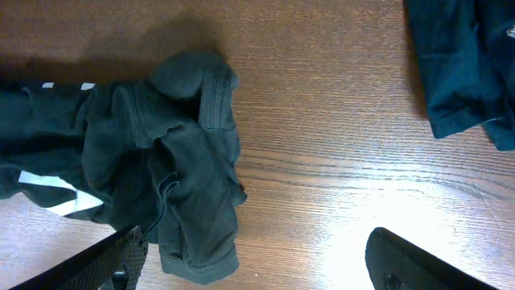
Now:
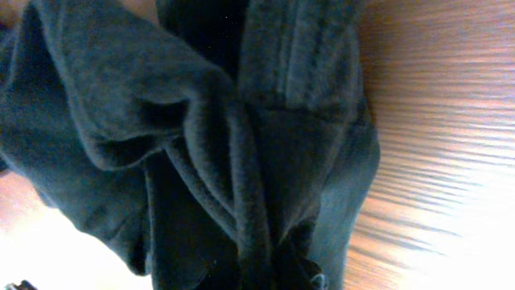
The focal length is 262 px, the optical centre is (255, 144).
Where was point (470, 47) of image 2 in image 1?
[336, 90]
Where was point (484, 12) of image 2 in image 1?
[339, 79]
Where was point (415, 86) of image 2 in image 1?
[318, 104]
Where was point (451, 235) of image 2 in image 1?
[333, 167]
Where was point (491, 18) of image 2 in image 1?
[341, 81]
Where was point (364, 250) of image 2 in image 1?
[298, 183]
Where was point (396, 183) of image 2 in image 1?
[311, 147]
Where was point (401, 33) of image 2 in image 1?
[312, 82]
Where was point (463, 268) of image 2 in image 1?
[337, 181]
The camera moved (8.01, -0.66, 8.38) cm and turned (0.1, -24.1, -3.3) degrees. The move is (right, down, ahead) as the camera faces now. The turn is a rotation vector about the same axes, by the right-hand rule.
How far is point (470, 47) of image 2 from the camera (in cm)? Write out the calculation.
Match in image 1: (336, 90)
Lens distortion: small
With the camera's turn undone = (336, 90) rotated by (-0.1, 24.1, 3.3) degrees = (489, 86)
Parallax in y = 86 - 47 = 39 px
Pixels from centre = 86 - 144 = -58 px
Depth = (focal length · move down - pixels from centre · move ahead) / parallax = (262 · (-0.66) - (-58) · 8.38) / 39 = (-172.92 - (-486.04)) / 39 = 313.12 / 39 = 8.0 cm
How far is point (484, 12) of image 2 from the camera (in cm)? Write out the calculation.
Match in image 1: (339, 79)
Lens distortion: small
With the camera's turn undone = (339, 79) rotated by (-0.1, 24.1, 3.3) degrees = (495, 71)
Parallax in y = 71 - 12 = 59 px
Pixels from centre = 71 - 144 = -73 px
Depth = (focal length · move down - pixels from centre · move ahead) / parallax = (262 · (-0.66) - (-73) · 8.38) / 59 = (-172.92 - (-611.74)) / 59 = 438.82 / 59 = 7.4 cm
